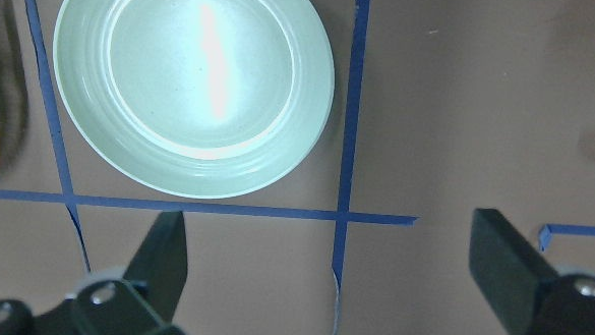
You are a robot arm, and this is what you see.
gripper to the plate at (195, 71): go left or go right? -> left
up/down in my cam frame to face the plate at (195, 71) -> up
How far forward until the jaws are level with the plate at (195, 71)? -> 19.8 cm
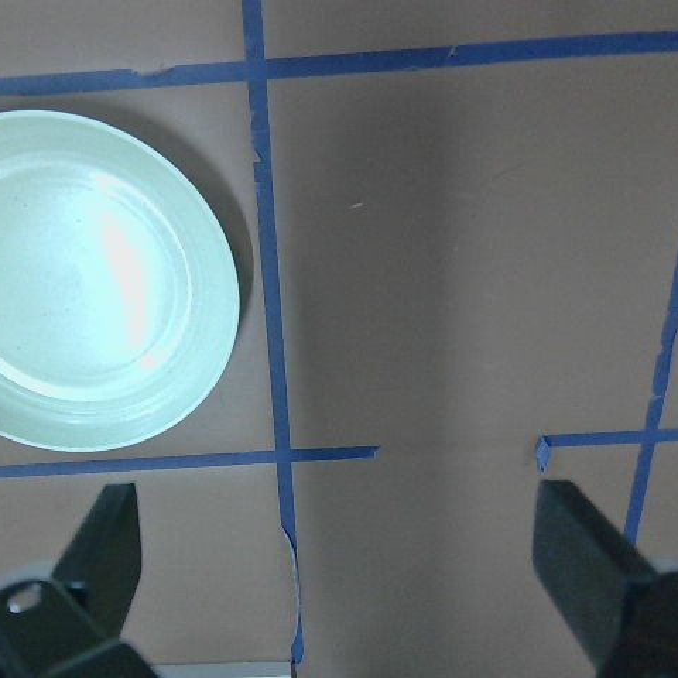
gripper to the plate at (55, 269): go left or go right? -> left
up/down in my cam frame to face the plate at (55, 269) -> up
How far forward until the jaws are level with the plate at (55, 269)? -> 22.4 cm
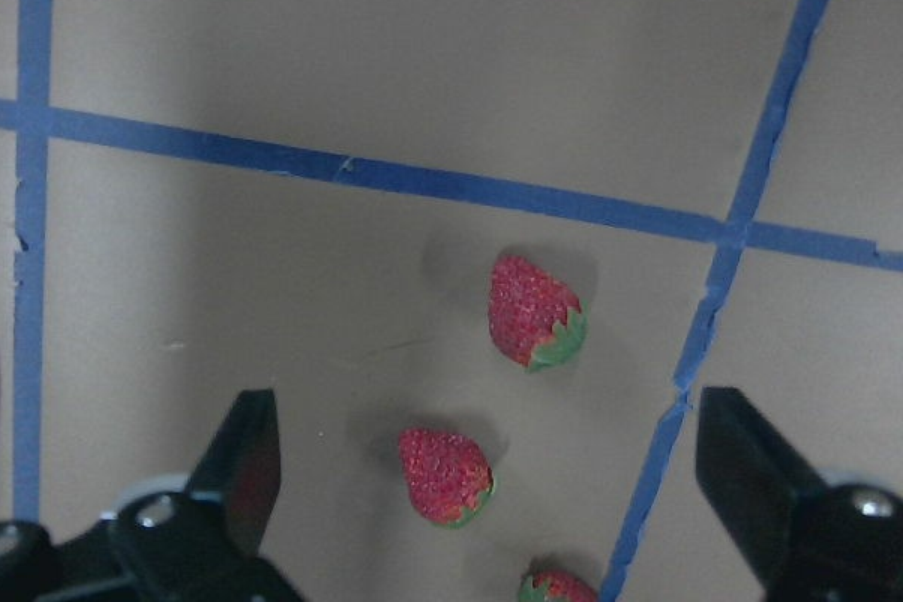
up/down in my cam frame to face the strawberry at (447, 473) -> down
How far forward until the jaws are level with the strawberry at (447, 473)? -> 7.5 cm
